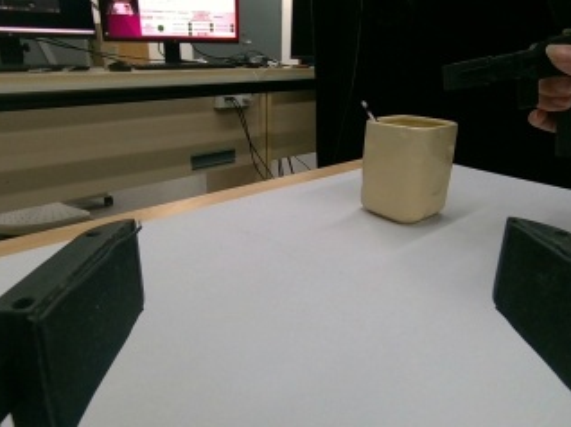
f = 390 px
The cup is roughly 3.9 inches across.
